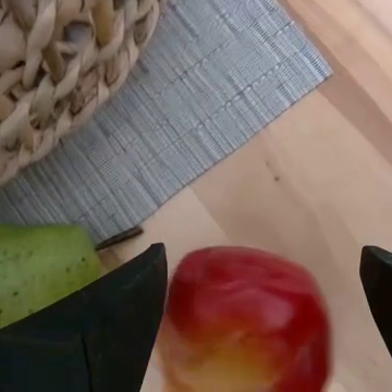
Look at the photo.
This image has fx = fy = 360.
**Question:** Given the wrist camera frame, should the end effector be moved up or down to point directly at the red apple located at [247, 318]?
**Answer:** Down

